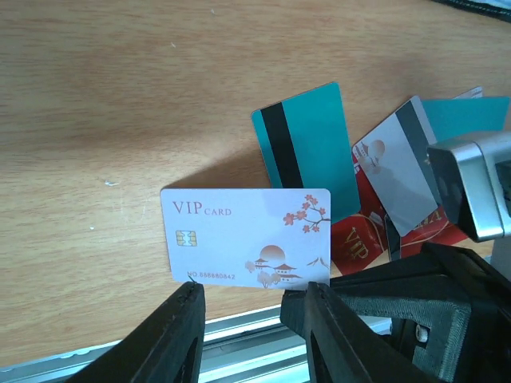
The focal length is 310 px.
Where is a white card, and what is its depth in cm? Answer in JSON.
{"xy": [233, 237], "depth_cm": 15.6}
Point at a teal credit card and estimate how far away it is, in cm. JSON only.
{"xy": [300, 131], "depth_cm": 17.5}
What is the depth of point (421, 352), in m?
0.130
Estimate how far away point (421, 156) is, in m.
0.208
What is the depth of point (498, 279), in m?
0.136
